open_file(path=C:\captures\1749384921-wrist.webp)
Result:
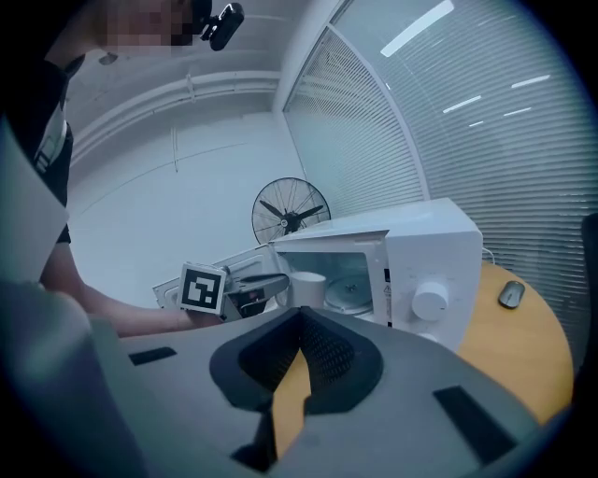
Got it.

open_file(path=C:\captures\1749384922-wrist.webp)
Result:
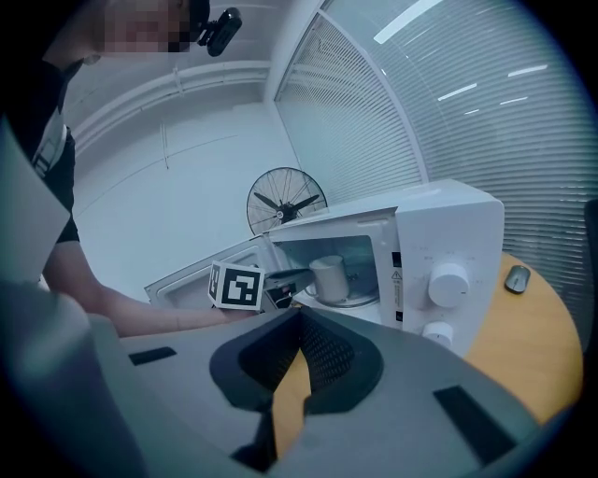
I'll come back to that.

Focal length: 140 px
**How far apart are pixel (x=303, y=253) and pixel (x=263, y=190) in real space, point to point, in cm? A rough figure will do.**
~93 centimeters

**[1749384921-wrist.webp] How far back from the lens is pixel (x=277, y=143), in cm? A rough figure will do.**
~155 centimeters

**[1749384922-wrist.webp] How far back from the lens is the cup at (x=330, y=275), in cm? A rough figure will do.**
~29 centimeters

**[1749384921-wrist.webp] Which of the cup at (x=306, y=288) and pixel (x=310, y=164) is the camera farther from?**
Pixel (x=310, y=164)

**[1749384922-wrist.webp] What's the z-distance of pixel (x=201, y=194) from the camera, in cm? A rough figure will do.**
~128 centimeters

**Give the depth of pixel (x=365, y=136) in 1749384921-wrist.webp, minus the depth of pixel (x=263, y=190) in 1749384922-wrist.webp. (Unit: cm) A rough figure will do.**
-50 centimeters

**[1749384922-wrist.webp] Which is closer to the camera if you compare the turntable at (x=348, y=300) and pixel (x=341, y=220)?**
Pixel (x=341, y=220)

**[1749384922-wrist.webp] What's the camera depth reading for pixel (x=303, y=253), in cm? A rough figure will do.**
~47 centimeters

